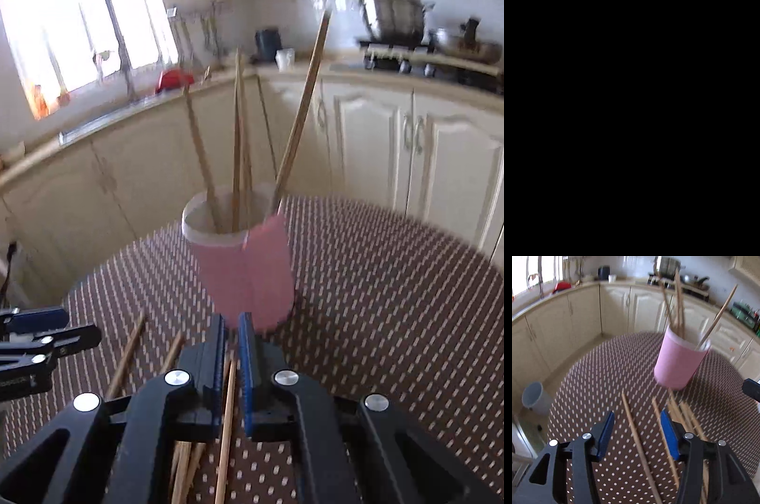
> What's the length of the vector from the pink cup at pixel x=253, y=279 to the round brown dotted table at pixel x=394, y=311?
A: 9.8 centimeters B: 20.4 centimeters C: 14.1 centimeters
C
> What's the length of the vector from the surface at x=82, y=52 to the surface at x=463, y=249?
A: 278.4 centimeters B: 190.7 centimeters
B
> What's the length of the vector from the surface at x=291, y=115 to the surface at x=455, y=413?
A: 134.7 centimeters B: 61.4 centimeters
A
> What's the length of the vector from the surface at x=110, y=159 to the surface at x=4, y=147?
A: 49.7 centimeters B: 75.9 centimeters
B
> Say which is more distant from the camera: the round brown dotted table at pixel x=394, y=311 or the surface at x=82, y=52.
A: the round brown dotted table at pixel x=394, y=311 B: the surface at x=82, y=52
B
> Where along the depth axis is the pink cup at pixel x=253, y=279, counting from the camera?
A: 21.6 centimeters B: 34.7 centimeters
A
